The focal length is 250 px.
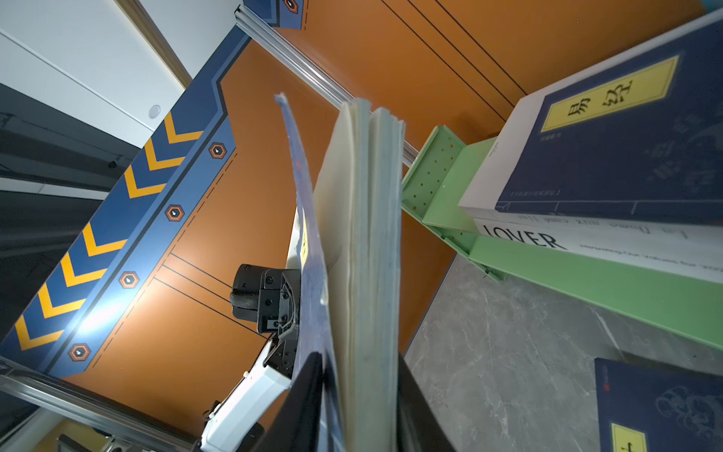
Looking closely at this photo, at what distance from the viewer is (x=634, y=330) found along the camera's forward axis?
396 mm

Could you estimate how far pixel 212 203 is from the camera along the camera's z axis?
2.350ft

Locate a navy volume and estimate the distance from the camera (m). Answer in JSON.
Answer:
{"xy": [626, 136], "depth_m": 0.188}

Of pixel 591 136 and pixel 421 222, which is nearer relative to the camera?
pixel 591 136

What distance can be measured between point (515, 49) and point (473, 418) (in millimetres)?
654

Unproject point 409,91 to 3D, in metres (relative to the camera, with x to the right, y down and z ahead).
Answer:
(0.142, -0.298, 0.632)

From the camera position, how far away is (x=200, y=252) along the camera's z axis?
71.0 cm

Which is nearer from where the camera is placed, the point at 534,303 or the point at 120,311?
the point at 534,303

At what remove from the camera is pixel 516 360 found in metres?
0.517

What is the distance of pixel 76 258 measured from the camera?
0.637 metres

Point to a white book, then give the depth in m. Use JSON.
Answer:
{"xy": [586, 247], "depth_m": 0.225}

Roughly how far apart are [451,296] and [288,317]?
0.632 m

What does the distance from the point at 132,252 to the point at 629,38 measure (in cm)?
103.9

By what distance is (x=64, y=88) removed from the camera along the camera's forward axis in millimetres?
1524

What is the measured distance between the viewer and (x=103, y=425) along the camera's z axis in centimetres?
62.8

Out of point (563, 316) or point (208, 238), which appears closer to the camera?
point (563, 316)

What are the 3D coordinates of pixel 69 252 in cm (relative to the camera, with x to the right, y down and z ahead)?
(-70.9, 7.8, 63.3)

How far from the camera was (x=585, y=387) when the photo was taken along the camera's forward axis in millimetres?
408

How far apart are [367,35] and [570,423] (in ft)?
2.508
